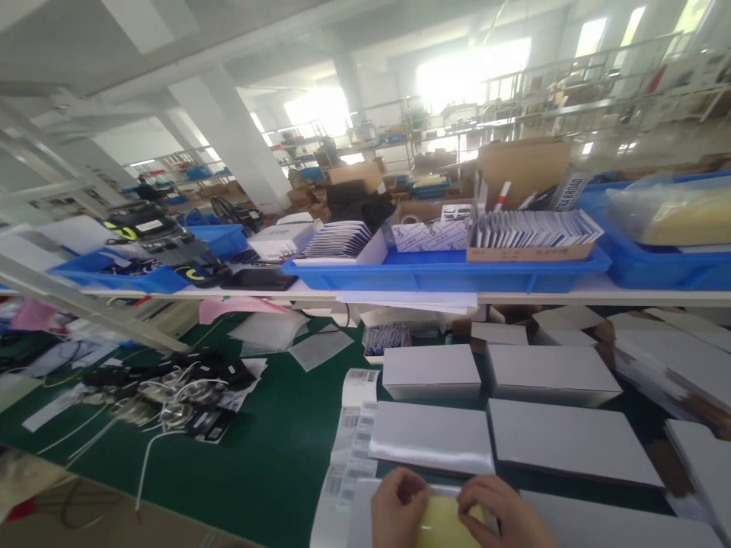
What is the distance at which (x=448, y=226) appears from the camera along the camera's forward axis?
0.407 metres

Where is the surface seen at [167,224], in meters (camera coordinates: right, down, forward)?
(-0.355, -0.118, 0.466)

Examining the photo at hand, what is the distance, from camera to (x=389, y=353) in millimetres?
621

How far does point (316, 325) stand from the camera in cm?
100.0

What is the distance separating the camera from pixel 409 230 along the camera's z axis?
1.407 feet

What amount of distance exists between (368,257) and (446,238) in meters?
0.151

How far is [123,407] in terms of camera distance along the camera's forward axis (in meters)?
0.789

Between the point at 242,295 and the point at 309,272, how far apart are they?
0.219 metres

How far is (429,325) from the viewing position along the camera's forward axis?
2.700ft

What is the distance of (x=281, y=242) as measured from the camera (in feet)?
1.697

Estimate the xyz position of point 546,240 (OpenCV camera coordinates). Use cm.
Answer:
(19.9, -4.9, 25.2)

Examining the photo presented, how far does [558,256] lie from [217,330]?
1.320m

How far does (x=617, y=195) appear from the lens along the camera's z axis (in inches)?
13.29

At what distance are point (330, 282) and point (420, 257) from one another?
0.179m

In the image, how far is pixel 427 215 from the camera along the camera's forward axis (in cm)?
49.7

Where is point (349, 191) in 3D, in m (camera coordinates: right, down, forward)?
(-0.031, -0.220, 0.496)
